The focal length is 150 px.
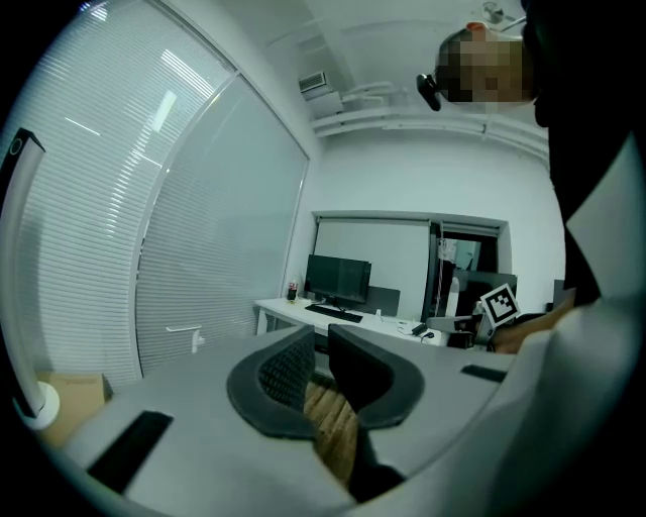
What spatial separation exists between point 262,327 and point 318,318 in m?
0.464

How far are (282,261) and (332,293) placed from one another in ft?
1.824

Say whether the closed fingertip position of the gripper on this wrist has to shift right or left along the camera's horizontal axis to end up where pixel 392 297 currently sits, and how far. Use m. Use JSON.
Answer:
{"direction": "right", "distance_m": 0.593}

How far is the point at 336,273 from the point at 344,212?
2.273 feet

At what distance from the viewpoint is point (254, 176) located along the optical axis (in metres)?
0.993

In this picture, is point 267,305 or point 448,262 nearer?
point 267,305

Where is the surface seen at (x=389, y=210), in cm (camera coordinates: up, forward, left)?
(44.6, 138.7, -66.6)

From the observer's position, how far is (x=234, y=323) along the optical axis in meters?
0.980

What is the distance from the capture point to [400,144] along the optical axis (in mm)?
1437

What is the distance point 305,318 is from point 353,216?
3.968 feet

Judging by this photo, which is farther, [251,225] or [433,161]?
[433,161]

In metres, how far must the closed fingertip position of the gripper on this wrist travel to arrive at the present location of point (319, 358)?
1.745

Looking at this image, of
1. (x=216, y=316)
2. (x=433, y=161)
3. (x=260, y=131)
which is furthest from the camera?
(x=433, y=161)

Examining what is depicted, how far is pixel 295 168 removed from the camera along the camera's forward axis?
1.389 metres

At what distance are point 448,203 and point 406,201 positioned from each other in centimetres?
42.1

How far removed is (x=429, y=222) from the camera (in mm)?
1339

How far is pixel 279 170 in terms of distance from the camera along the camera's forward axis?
1.201 m

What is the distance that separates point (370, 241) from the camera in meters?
1.555

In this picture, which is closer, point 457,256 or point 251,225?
point 251,225

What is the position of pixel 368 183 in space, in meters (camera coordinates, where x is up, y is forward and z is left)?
(0.786, 1.512, -0.516)

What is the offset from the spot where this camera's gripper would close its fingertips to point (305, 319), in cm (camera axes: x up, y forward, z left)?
(-34.8, 80.3, 10.8)

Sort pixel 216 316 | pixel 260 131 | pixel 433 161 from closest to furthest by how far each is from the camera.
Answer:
pixel 216 316 → pixel 260 131 → pixel 433 161

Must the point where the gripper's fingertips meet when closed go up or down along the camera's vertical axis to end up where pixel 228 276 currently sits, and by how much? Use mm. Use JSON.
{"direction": "down", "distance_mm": 82}

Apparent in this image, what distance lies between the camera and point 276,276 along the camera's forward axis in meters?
1.353

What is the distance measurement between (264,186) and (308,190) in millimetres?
638

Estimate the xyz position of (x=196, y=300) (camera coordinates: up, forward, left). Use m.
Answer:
(-0.261, 0.725, 0.729)

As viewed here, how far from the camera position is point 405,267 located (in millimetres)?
1381
